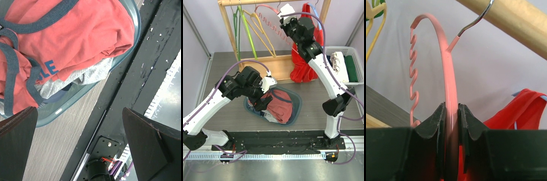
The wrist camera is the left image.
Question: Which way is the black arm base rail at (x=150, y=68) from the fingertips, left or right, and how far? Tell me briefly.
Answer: Maybe 18.9 centimetres right.

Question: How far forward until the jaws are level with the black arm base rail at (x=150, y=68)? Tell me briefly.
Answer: It's 22.1 centimetres.

